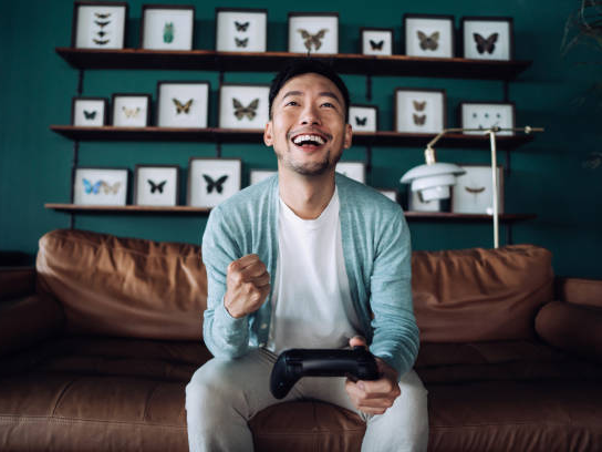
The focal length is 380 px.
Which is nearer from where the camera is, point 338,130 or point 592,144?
point 338,130

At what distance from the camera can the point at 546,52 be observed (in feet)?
9.23

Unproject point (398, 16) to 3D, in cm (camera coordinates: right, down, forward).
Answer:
(71, -152, 275)

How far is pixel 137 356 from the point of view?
1292 mm

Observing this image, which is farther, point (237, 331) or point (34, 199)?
point (34, 199)

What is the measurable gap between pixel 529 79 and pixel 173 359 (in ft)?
9.80

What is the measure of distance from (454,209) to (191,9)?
90.1 inches

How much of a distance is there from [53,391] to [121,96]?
7.12ft

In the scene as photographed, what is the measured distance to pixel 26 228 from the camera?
100 inches

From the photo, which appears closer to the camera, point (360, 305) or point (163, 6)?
point (360, 305)

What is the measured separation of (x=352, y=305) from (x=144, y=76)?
2374 millimetres

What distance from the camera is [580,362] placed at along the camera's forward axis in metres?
1.30

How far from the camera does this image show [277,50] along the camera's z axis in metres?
2.69

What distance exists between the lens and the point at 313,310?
1.05 meters

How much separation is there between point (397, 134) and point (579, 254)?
5.16 ft

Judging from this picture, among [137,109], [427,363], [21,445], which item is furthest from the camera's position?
[137,109]

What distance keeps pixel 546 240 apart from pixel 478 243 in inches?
18.8

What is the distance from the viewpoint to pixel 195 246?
171cm

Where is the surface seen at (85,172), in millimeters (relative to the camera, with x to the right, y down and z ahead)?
(-1478, -368, 2526)

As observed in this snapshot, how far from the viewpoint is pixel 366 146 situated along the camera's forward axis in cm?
270

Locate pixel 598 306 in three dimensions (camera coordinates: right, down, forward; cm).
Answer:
(111, 30, 145)

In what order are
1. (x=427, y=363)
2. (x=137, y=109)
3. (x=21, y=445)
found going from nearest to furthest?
(x=21, y=445) < (x=427, y=363) < (x=137, y=109)

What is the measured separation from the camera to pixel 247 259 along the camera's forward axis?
804 millimetres
